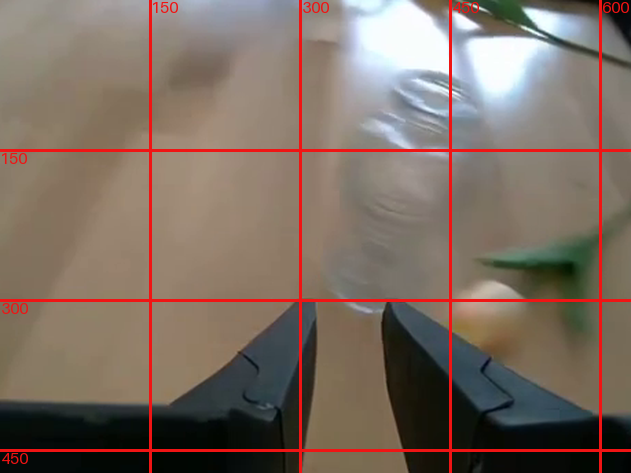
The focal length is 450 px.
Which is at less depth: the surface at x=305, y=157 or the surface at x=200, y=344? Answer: The surface at x=200, y=344.
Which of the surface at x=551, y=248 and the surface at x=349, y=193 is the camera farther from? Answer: The surface at x=551, y=248.
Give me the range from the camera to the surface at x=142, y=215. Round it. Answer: 30 cm.
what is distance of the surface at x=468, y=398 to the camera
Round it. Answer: 6 cm.
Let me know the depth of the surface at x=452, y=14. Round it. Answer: 55 cm.
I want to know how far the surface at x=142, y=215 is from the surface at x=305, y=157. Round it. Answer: 13 cm.
